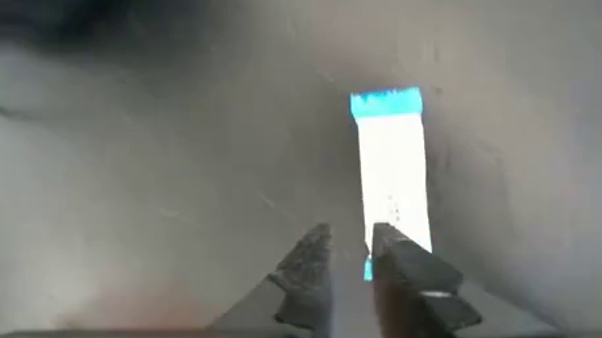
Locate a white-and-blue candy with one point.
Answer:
(393, 179)

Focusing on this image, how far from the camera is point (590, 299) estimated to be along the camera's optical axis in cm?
20.1

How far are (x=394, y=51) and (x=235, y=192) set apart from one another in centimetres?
10.8

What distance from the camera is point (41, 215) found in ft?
0.83

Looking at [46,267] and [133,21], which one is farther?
[46,267]

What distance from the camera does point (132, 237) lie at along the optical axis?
9.61 inches

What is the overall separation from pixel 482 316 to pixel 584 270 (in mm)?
181

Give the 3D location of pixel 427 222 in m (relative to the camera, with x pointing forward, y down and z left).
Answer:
(0.210, 0.027, -0.063)

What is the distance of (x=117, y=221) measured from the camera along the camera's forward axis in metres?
0.24

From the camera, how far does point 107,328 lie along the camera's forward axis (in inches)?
10.08

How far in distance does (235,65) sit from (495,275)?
0.550 feet

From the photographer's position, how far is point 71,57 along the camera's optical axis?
236 mm

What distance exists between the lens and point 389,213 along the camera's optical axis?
0.21m

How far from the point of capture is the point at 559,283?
203 millimetres

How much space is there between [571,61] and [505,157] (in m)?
0.05

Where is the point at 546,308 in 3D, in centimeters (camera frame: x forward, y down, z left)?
(20.6, 6.9, -12.1)

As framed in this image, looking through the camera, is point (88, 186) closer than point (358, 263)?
No

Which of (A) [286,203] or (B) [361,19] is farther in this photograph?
(A) [286,203]
